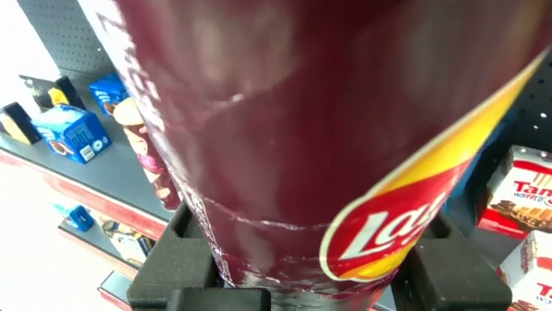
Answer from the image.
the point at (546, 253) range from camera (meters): 0.297
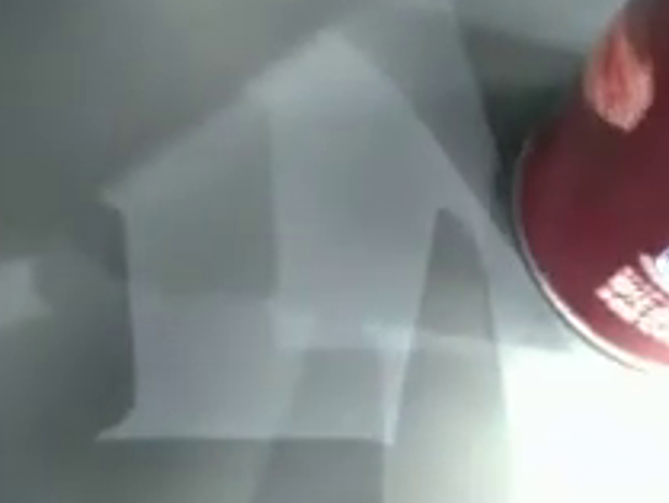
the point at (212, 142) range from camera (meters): 0.178
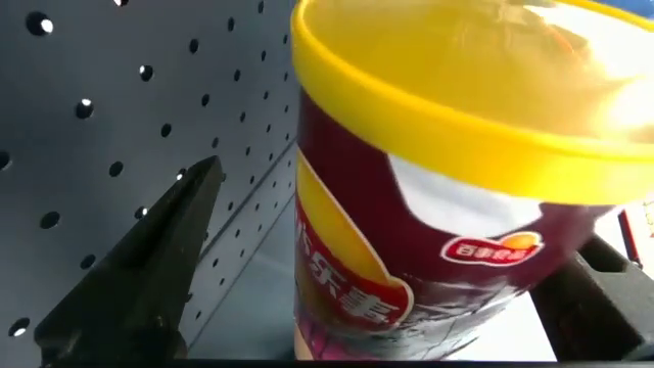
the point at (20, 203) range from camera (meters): 0.092
